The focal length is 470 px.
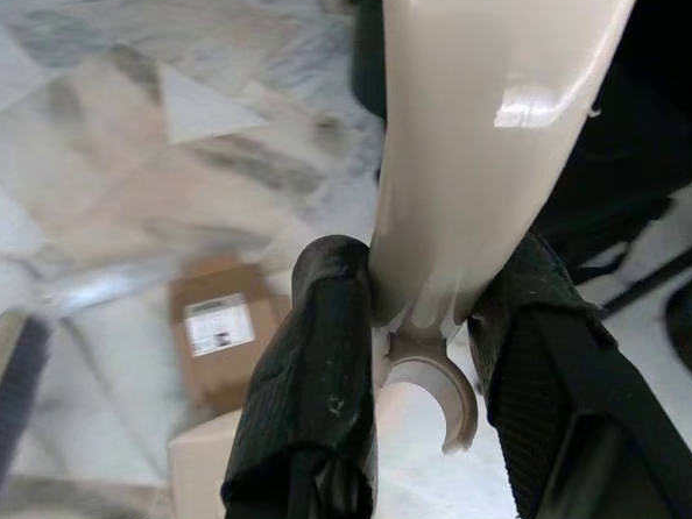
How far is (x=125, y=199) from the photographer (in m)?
0.883

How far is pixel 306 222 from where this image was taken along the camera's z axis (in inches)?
35.93

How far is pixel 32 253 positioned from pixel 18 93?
0.377 meters

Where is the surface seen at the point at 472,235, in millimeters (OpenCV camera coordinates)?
(17, -3, 64)

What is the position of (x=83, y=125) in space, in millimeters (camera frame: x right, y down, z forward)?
(-531, -272, 944)

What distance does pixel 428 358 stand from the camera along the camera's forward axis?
8.7 cm

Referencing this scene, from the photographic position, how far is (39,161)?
89.6cm

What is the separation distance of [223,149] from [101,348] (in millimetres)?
444

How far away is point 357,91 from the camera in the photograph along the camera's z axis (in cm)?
106.1

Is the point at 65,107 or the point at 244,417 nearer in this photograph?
the point at 244,417

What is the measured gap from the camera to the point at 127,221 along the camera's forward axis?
2.838ft

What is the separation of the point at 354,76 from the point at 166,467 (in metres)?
0.841

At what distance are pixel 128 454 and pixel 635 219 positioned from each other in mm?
915

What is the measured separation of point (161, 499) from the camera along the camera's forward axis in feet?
2.205

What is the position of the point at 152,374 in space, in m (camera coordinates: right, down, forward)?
(-0.309, 0.183, 0.757)

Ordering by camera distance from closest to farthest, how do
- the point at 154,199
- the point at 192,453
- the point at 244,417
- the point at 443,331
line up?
the point at 244,417 → the point at 443,331 → the point at 192,453 → the point at 154,199

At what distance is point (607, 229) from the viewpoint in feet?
2.680

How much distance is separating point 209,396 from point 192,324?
114 millimetres

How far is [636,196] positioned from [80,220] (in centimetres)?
98.8

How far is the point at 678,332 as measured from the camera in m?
0.490

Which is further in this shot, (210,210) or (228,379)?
(210,210)

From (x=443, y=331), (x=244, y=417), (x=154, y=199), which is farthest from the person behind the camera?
(x=154, y=199)

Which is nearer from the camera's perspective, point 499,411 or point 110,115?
point 499,411
